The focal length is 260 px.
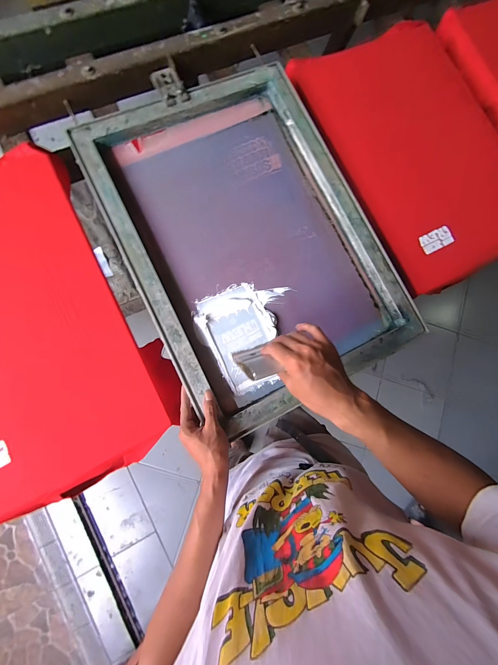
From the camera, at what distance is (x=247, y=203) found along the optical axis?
561 mm

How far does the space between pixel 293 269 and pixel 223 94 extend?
0.40 metres

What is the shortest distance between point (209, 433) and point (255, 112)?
0.67 m

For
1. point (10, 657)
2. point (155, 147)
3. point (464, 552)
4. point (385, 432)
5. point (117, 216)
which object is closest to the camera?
point (464, 552)

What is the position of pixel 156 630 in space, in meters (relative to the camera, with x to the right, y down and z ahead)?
(-0.117, 0.377, 0.333)

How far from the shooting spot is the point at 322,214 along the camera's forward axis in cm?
57.3

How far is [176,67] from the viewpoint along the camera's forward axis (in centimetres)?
55.0

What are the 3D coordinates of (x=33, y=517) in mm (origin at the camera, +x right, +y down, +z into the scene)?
(-1030, 886, 1260)

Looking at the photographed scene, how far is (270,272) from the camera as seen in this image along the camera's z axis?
21.35 inches

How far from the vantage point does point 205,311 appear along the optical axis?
51.6 centimetres

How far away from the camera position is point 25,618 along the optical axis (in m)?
1.19

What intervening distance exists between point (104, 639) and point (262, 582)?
64.79 inches

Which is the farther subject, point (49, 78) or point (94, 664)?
point (94, 664)

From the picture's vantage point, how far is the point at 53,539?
1240 millimetres

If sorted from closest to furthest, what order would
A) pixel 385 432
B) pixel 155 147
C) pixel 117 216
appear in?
pixel 385 432 < pixel 117 216 < pixel 155 147

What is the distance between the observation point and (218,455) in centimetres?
42.2

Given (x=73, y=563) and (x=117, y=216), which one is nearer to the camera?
(x=117, y=216)

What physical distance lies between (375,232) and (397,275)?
10.1 cm

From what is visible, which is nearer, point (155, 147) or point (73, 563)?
point (155, 147)

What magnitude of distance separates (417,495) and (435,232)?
1.779 feet

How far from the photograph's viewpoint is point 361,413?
0.33 m

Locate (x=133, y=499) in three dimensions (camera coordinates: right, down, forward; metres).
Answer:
(-0.565, 0.815, 1.288)

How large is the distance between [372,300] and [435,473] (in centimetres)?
33.2
